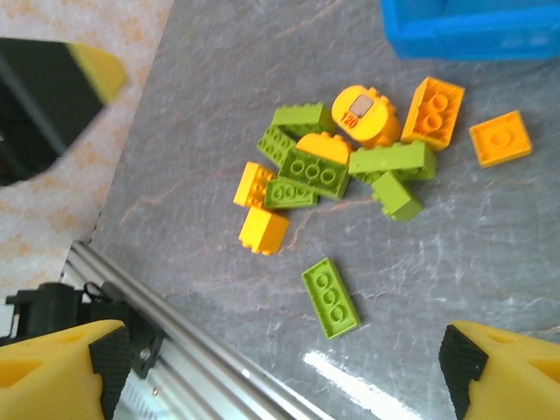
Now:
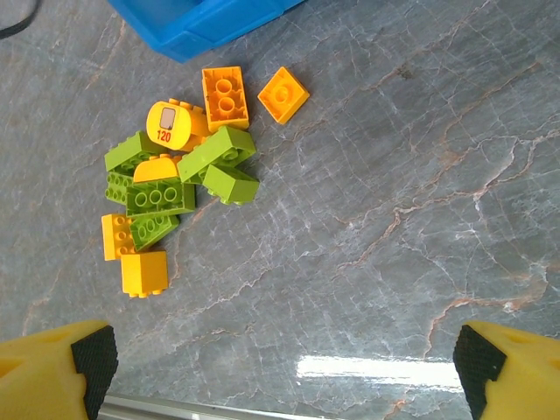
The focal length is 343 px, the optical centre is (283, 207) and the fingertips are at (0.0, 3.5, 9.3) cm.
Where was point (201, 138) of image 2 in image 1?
[386, 140]
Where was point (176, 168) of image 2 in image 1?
[348, 156]
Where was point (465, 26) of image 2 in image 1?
out of view
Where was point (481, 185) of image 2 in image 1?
out of view
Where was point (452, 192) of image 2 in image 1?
out of view
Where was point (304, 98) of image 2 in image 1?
[525, 153]
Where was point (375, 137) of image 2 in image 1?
out of view
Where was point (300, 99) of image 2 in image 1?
[520, 152]
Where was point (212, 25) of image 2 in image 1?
[464, 39]
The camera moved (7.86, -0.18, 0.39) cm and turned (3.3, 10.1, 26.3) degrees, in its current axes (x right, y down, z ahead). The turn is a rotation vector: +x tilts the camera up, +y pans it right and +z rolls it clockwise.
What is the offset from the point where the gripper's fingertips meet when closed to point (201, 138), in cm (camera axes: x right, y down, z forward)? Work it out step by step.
In image 1: (386, 140)
Lens distortion: small
Without the rotation = (386, 140) rotated by (-3.3, -10.1, -26.3) degrees = (290, 138)
Parallax in x = 290 − 201 = 89 px
Pixels from centre = 290 − 283 = 7 px
Depth = (focal length × move right − pixels from centre × move ahead) / parallax = (343 × 7.86 − 7 × 0.39) / 89 = (2695.98 − 2.73) / 89 = 2693.25 / 89 = 30.3 cm
Right of the camera = (x − centre x) × depth / focal length = (201 − 283) × 30.3 / 343 = -7.2 cm
Down from the camera = (y − centre y) × depth / focal length = (138 − 207) × 30.3 / 343 = -6.1 cm
From the fingertips = (right, down, depth) − fingertips = (-7.2, -6.1, 30.3) − (0.0, 3.5, 9.3) = (-7.2, -9.6, 21.0) cm
Is that point where the fingertips would close? no
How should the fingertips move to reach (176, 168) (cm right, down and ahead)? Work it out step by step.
In image 1: (348, 156)
Lens distortion: small
Without the rotation = (348, 156) rotated by (-3.3, -10.1, -26.3) degrees = (264, 166)
Parallax in x = 264 − 176 = 88 px
Pixels from centre = 264 − 283 = -19 px
Depth = (focal length × move right − pixels from centre × move ahead) / parallax = (343 × 7.86 − (-19) × 0.39) / 88 = (2695.98 − (-7.41)) / 88 = 2703.39 / 88 = 30.7 cm
Right of the camera = (x − centre x) × depth / focal length = (176 − 283) × 30.7 / 343 = -9.6 cm
Down from the camera = (y − centre y) × depth / focal length = (168 − 207) × 30.7 / 343 = -3.5 cm
From the fingertips = (right, down, depth) − fingertips = (-9.6, -3.5, 30.7) − (0.0, 3.5, 9.3) = (-9.6, -7.0, 21.4) cm
Is that point where the fingertips would close? no
